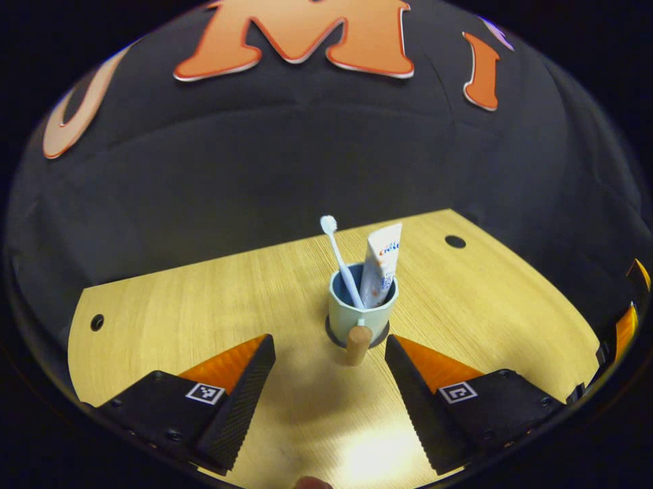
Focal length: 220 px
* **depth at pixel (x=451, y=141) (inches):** 13
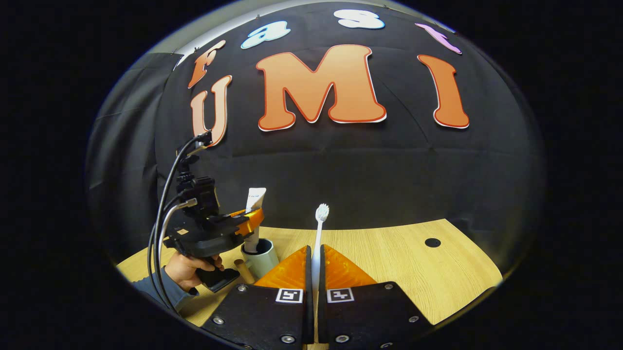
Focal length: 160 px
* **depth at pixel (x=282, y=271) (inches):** 4
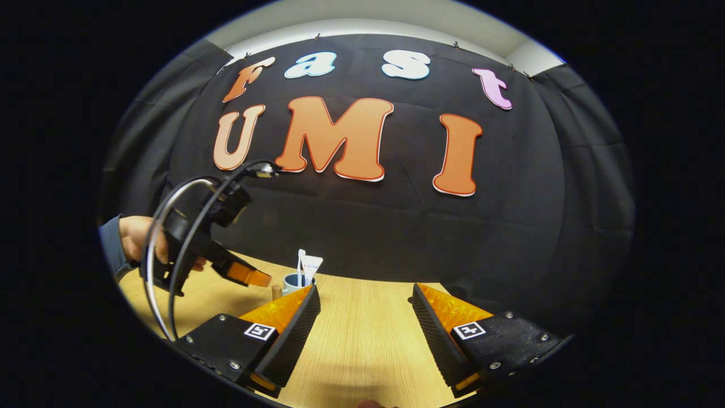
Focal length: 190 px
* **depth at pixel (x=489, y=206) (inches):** 20
